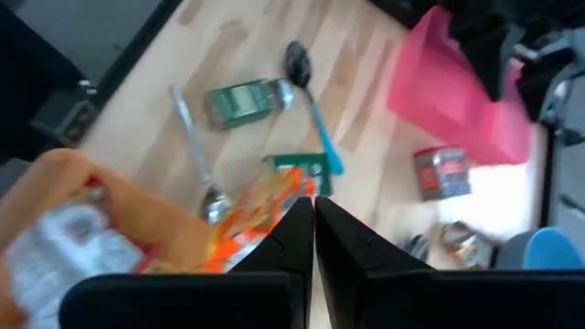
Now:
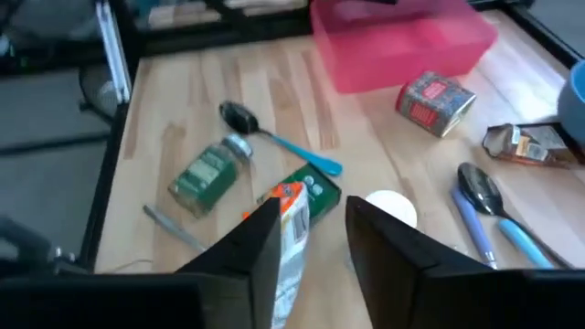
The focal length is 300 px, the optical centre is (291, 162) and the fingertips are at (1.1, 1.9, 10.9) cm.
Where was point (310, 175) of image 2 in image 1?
[320, 165]
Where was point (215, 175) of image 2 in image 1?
[251, 112]
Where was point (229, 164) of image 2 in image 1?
[269, 109]
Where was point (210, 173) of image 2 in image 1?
[250, 107]
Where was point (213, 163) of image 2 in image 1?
[257, 98]
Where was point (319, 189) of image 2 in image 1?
[318, 181]
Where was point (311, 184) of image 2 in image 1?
[317, 172]
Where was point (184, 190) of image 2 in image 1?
[219, 105]
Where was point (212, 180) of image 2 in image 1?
[246, 113]
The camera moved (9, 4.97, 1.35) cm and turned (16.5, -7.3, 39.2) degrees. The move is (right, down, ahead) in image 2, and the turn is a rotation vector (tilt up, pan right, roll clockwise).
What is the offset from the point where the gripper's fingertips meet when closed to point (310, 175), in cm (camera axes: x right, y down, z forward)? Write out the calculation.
Same point in image 1: (320, 165)
Lens distortion: small
Corrected for the turn = (320, 165) rotated by (-16.5, 7.3, -39.2) degrees = (383, 214)
Parallax in x = 383 − 310 = 73 px
Pixels from centre = 383 − 291 = 92 px
Depth = (focal length × move right − pixels from centre × move ahead) ÷ parallax = (300 × 9 − 92 × 1.35) ÷ 73 = (2700 − 124.2) ÷ 73 = 2575.8 ÷ 73 = 35.3 cm
Right of the camera = (x − centre x) × depth ÷ focal length = (310 − 291) × 35.3 ÷ 300 = 2.2 cm
Down from the camera = (y − centre y) × depth ÷ focal length = (175 − 162) × 35.3 ÷ 300 = 1.5 cm
Offset = (right, down, depth) − fingertips = (2.2, 1.5, 35.3) − (1.1, 1.9, 10.9) = (1.1, -0.4, 24.4) cm
Would the fingertips close on that exact spot? no
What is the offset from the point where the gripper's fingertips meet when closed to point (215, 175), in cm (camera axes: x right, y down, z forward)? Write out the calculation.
Same point in image 1: (251, 112)
Lens distortion: small
Corrected for the turn = (251, 112) rotated by (-16.5, 7.3, -39.2) degrees = (293, 216)
Parallax in x = 293 − 215 = 78 px
Pixels from centre = 293 − 291 = 2 px
Depth = (focal length × move right − pixels from centre × move ahead) ÷ parallax = (300 × 9 − 2 × 1.35) ÷ 78 = (2700 − 2.7) ÷ 78 = 2697.3 ÷ 78 = 34.6 cm
Right of the camera = (x − centre x) × depth ÷ focal length = (215 − 291) × 34.6 ÷ 300 = -8.8 cm
Down from the camera = (y − centre y) × depth ÷ focal length = (175 − 162) × 34.6 ÷ 300 = 1.5 cm
Offset = (right, down, depth) − fingertips = (-8.8, 1.5, 34.6) − (1.1, 1.9, 10.9) = (-9.9, -0.4, 23.7) cm
Would the fingertips close on that exact spot? no
